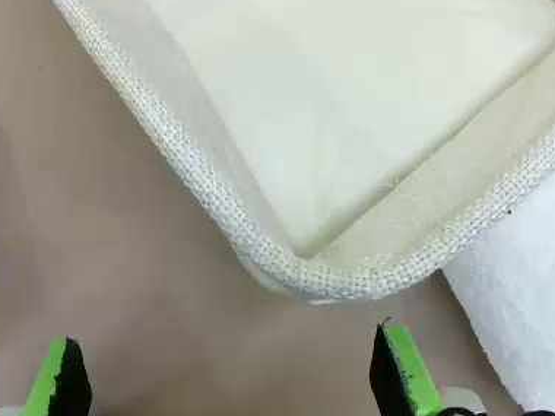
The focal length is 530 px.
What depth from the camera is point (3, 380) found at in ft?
0.791

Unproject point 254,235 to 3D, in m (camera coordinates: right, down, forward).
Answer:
(-0.005, 0.006, 0.107)

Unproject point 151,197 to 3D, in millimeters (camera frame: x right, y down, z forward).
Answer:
(-60, -5, 249)

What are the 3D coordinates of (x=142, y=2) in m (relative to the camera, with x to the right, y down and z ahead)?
(-0.066, -0.104, 0.246)

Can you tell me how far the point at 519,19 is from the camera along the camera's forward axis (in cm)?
24.4

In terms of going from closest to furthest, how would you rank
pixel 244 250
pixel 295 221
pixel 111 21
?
pixel 244 250
pixel 111 21
pixel 295 221

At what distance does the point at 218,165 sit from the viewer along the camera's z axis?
0.113 meters

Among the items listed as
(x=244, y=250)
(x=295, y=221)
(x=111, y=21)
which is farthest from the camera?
(x=295, y=221)

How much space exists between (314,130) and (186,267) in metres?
0.088

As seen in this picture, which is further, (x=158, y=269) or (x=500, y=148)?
(x=158, y=269)

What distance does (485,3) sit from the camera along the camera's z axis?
245 millimetres

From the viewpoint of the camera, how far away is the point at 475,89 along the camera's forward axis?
24.1cm

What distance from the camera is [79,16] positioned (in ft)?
0.392

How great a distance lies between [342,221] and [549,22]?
155mm

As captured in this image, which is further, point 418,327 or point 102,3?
point 418,327

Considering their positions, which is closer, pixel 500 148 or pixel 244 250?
pixel 244 250

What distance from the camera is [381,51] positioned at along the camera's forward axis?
9.62 inches

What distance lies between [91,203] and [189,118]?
0.458ft

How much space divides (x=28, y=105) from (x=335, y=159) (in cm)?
16.1

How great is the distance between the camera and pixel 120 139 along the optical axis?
25.2 centimetres

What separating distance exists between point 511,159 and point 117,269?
0.189 m

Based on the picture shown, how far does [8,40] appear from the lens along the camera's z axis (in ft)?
0.850
